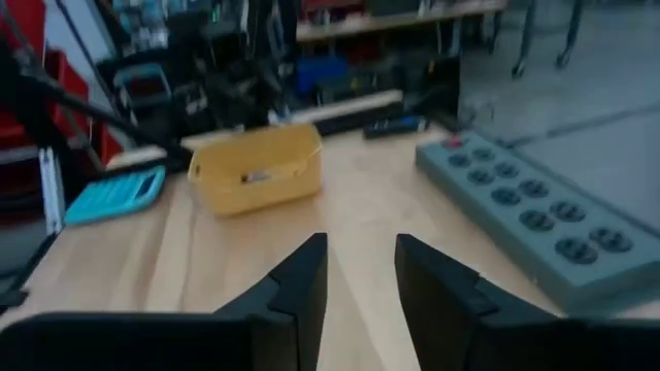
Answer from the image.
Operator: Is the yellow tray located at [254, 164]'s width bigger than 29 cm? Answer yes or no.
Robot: no
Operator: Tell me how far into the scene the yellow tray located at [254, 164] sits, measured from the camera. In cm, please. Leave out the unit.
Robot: 60.4
